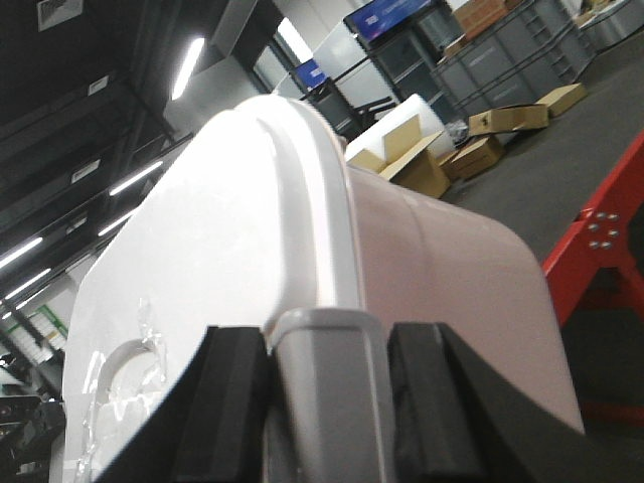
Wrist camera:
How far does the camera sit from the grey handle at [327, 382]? approximately 10 cm
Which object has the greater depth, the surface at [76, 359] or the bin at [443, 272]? the surface at [76, 359]
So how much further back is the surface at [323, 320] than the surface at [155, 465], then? approximately 3 cm
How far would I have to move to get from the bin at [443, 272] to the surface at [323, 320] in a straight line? approximately 12 cm
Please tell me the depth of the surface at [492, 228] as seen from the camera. approximately 28 cm
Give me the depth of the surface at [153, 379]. approximately 21 cm
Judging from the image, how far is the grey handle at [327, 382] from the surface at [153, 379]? approximately 14 cm
